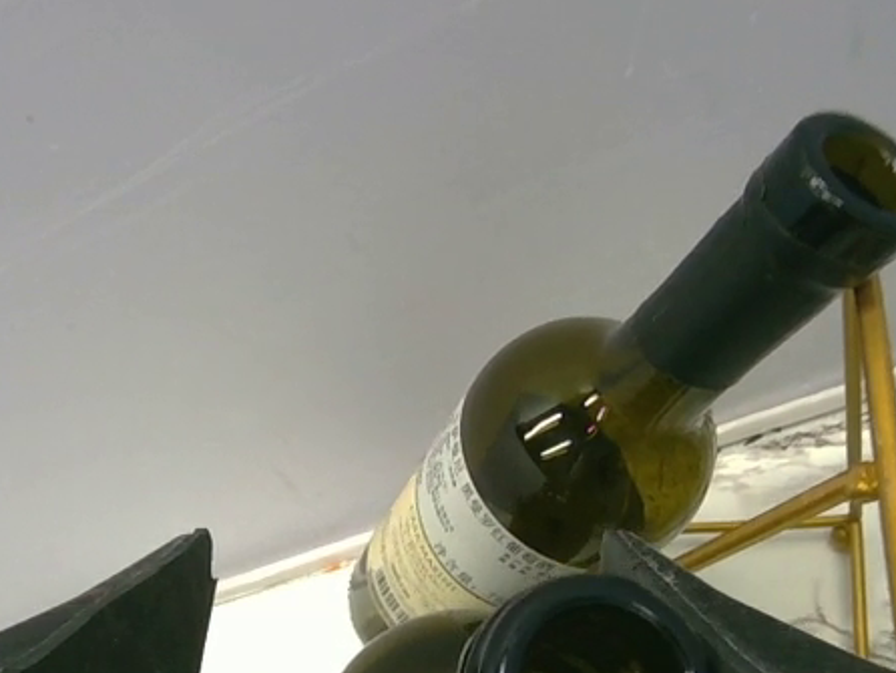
State whether the wine bottle at (581, 436) appears left or right of the gripper.
right
How much more must the gripper move forward for its fingers to be level with the wine bottle at (581, 436)? Use m. Leave out the unit.
0.053
